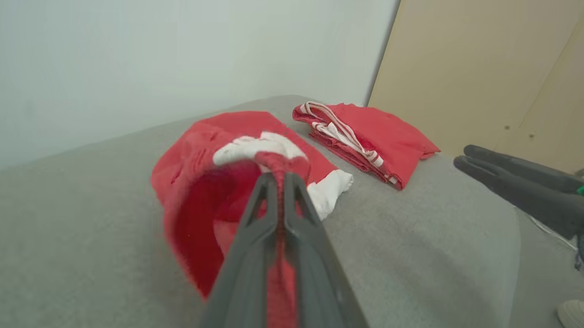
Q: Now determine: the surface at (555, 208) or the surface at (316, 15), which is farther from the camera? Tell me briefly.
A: The surface at (316, 15), by depth.
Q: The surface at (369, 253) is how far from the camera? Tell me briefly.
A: About 31.9 centimetres from the camera.
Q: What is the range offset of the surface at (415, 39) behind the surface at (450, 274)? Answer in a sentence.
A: The surface at (415, 39) sits 73.4 centimetres further back.
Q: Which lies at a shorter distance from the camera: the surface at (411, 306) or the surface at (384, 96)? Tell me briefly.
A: the surface at (411, 306)
